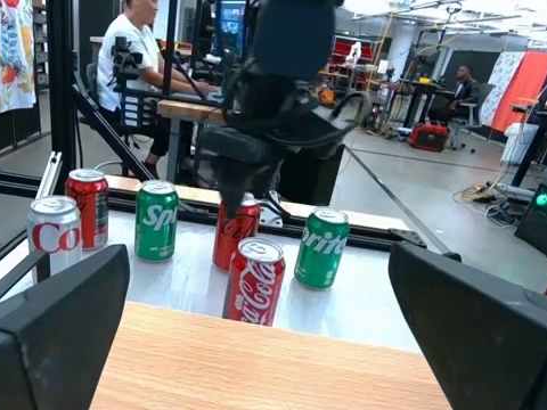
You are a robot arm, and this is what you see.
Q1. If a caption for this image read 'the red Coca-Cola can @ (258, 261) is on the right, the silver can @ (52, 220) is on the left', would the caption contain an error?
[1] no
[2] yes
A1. [1] no

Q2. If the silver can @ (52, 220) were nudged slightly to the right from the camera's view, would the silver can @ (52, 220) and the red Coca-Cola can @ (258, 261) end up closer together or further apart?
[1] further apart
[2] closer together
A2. [2] closer together

